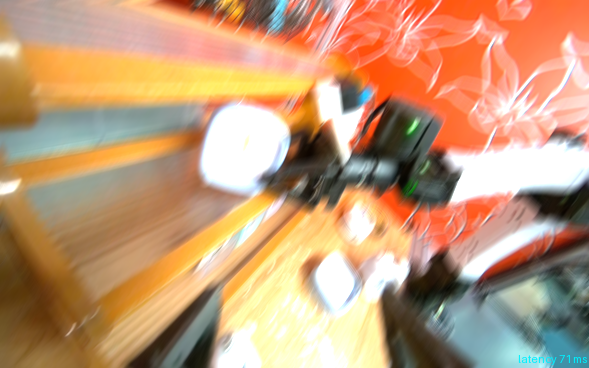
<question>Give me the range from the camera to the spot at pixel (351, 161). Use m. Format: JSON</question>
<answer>{"result_m": 0.273}</answer>
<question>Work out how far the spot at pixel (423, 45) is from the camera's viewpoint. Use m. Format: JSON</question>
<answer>{"result_m": 0.671}</answer>
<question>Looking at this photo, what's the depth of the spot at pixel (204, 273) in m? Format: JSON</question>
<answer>{"result_m": 0.304}</answer>
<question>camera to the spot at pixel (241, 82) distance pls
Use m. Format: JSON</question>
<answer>{"result_m": 0.146}</answer>
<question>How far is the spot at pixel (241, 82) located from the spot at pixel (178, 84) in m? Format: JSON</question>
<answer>{"result_m": 0.048}</answer>
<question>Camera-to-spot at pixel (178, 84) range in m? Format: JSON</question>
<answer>{"result_m": 0.106}</answer>
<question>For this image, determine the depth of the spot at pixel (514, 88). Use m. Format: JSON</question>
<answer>{"result_m": 0.580}</answer>
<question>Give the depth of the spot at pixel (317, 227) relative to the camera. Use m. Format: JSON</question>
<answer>{"result_m": 0.532}</answer>
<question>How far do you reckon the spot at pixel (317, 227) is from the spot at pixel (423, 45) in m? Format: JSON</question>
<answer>{"result_m": 0.649}</answer>
